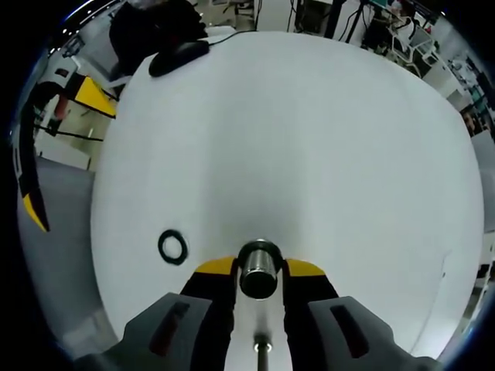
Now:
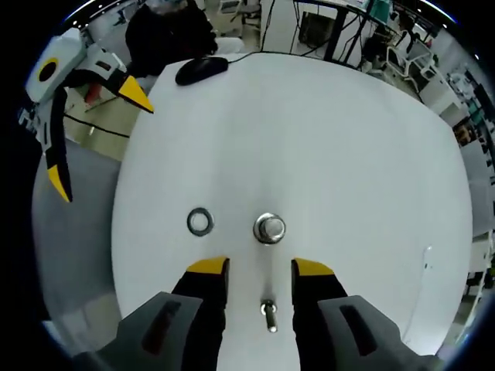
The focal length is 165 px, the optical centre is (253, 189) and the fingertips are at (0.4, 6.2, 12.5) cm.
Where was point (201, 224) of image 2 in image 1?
[175, 250]
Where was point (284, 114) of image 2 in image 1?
[278, 97]
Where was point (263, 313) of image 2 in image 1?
[256, 351]
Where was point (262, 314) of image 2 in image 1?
[255, 352]
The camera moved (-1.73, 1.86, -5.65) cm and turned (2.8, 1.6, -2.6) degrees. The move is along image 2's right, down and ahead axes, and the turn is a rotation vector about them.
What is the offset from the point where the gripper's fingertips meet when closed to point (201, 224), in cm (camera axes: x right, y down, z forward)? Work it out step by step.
Same point in image 1: (175, 250)
Lens distortion: too large to triangulate
Depth: about 18.9 cm
Right of the camera: about -6.2 cm
Down from the camera: about 4.3 cm
From the fingertips = (right, down, depth) - fingertips = (-6.2, 4.3, 18.9) - (0.4, 6.2, 12.5) = (-6.6, -1.9, 6.4) cm
Would closing now pinch that exact spot? no
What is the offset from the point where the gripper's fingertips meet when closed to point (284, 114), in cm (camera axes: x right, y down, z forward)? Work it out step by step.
Same point in image 1: (278, 97)
Lens distortion: too large to triangulate
Depth: about 22.8 cm
Right of the camera: about 4.7 cm
Down from the camera: about -11.4 cm
From the fingertips = (right, down, depth) - fingertips = (4.7, -11.4, 22.8) - (0.4, 6.2, 12.5) = (4.3, -17.6, 10.3) cm
Would closing now pinch that exact spot? no
